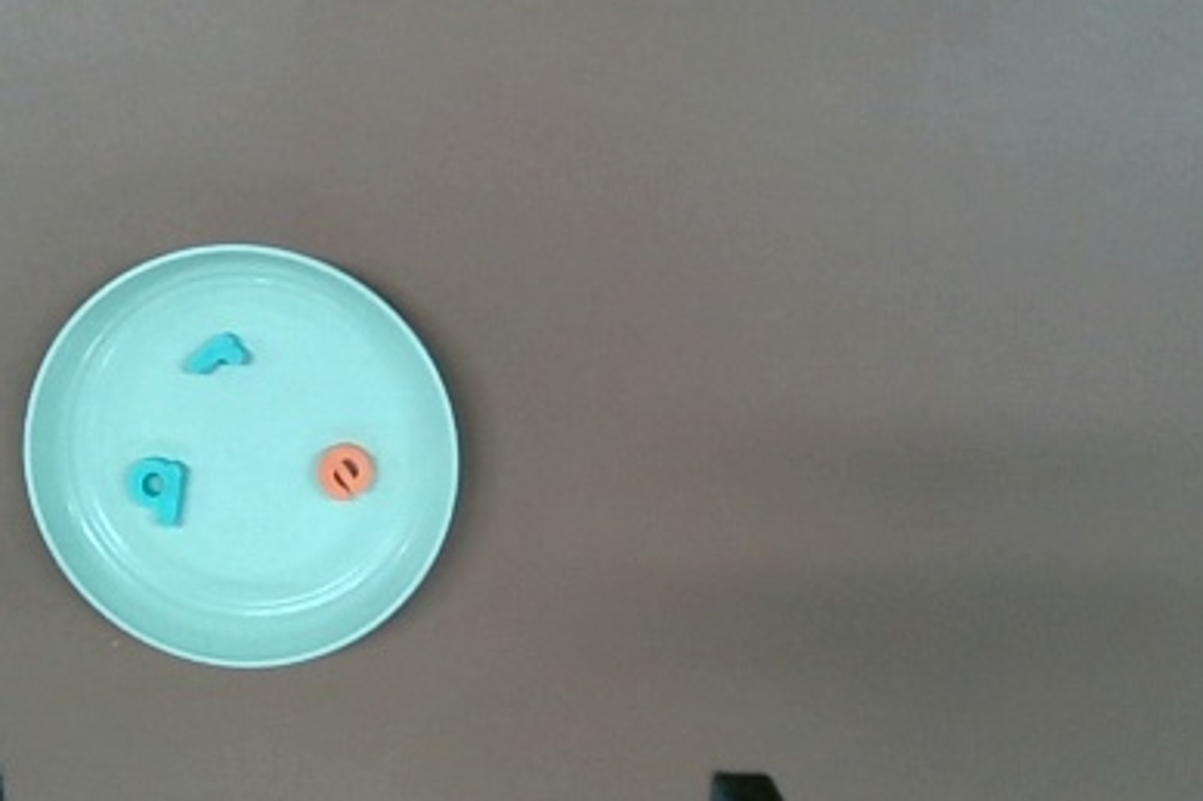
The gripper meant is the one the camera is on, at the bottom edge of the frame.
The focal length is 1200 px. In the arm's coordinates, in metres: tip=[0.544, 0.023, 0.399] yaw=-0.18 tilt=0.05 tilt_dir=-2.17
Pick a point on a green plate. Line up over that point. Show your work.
Green plate: at (81, 511)
Going straight down, the gripper lands at: (429, 364)
Offset right in the image ~ -0.166 m
Offset up in the image ~ -0.070 m
Image right, in the arm's axes = (cos(yaw), sin(yaw)) = (cos(-0.18), sin(-0.18)) = (0.984, -0.179)
Image up, in the arm's axes = (-sin(yaw), cos(yaw)) = (0.179, 0.984)
Move = offset right * image right + offset up * image up = -0.166 * (0.984, -0.179) + (-0.070) * (0.179, 0.984) = (-0.176, -0.039) m
New position = tip + move = (0.544, 0.023) + (-0.176, -0.039) = (0.368, -0.016) m
Length of the move = sqrt((-0.176)**2 + (-0.039)**2) = 0.180 m
Lined up before moving (within 0.02 m)? 0.180 >= 0.02, so no
